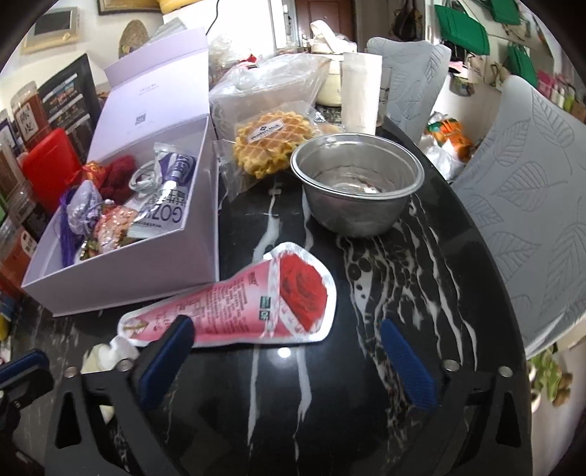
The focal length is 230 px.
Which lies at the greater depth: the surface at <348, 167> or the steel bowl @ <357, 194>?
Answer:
The surface at <348, 167> is farther.
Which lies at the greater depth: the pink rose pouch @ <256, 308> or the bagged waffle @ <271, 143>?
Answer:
The bagged waffle is farther.
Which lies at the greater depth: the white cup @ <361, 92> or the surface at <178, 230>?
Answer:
The white cup @ <361, 92> is farther.
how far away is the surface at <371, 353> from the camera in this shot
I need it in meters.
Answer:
It's roughly 0.118 meters from the lens.
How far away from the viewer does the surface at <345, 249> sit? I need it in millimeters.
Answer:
167 millimeters from the camera.
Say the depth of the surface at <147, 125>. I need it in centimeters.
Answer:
24.0 centimeters from the camera.
